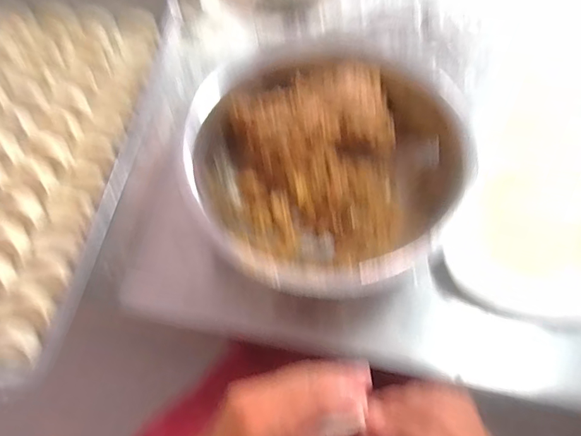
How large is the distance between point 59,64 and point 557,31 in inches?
26.37

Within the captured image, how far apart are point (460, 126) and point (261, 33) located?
32.3 centimetres

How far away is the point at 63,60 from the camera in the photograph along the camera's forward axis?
55.4 centimetres

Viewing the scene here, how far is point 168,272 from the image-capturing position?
0.457m

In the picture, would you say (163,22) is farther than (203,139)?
Yes

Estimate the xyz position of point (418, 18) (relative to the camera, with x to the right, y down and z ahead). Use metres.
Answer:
(0.182, -0.285, 0.617)

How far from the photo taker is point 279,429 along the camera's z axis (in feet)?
0.826

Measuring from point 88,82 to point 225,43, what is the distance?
7.23 inches

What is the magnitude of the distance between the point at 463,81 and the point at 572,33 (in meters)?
0.187

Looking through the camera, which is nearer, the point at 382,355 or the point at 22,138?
the point at 382,355

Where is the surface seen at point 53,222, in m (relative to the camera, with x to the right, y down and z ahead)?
(-0.247, 0.004, 0.451)

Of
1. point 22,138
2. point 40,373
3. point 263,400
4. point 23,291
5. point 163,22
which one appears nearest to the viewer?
point 263,400

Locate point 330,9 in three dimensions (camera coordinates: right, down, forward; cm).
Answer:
(5.7, -29.5, 61.3)

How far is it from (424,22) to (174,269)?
19.04 inches

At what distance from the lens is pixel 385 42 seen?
60.5 cm

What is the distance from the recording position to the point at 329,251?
17.85 inches

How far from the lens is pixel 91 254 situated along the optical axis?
40.6cm

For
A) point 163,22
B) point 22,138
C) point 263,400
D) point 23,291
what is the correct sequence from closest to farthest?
point 263,400 < point 23,291 < point 22,138 < point 163,22

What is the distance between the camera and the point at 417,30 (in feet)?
1.994

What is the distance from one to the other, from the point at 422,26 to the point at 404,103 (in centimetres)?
17.1

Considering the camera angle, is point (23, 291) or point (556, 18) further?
point (556, 18)

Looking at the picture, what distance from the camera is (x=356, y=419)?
10.94 inches

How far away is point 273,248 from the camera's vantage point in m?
0.435
